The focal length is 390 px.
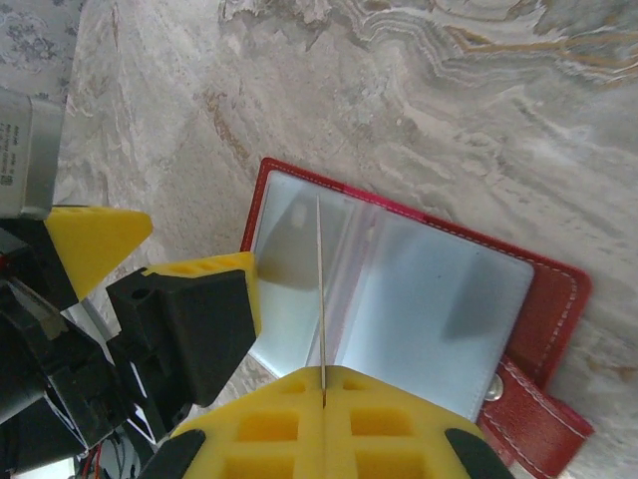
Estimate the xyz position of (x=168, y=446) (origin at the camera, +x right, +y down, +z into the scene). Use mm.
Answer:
(-24, 32, 60)

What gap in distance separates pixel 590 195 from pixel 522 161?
2.3 centimetres

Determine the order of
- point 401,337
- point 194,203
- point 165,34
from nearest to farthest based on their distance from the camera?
point 401,337 < point 194,203 < point 165,34

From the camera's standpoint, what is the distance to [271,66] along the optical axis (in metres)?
0.219

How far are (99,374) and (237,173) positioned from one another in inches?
5.24

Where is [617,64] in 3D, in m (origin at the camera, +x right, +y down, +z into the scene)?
(0.089, -0.053, 0.115)

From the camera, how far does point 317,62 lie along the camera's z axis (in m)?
0.196

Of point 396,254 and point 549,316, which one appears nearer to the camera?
point 549,316

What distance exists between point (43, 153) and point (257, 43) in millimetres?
138

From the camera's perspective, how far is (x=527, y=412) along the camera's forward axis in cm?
12.7

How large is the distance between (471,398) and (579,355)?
0.039 m

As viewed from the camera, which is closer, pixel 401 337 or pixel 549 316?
pixel 549 316

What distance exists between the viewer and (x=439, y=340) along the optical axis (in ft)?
0.486

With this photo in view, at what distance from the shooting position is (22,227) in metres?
0.197

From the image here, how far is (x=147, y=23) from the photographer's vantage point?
328 millimetres

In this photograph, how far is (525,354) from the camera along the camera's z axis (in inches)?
5.05

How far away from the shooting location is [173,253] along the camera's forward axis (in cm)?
28.2
